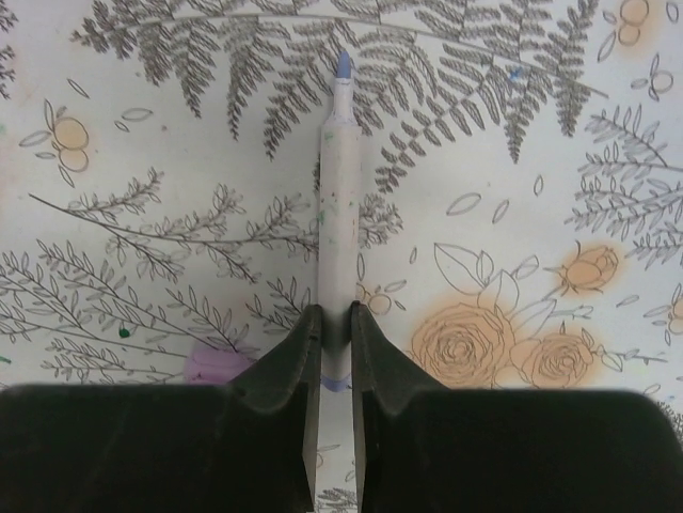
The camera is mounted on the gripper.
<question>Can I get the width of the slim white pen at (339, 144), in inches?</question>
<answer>0.5 in</answer>
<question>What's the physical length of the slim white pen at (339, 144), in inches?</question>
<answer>4.5 in</answer>
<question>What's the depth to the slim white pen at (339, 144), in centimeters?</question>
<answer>12.9 cm</answer>
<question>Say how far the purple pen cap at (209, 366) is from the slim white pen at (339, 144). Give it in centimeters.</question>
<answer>8.6 cm</answer>
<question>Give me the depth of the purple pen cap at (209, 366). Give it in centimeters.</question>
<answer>14.4 cm</answer>
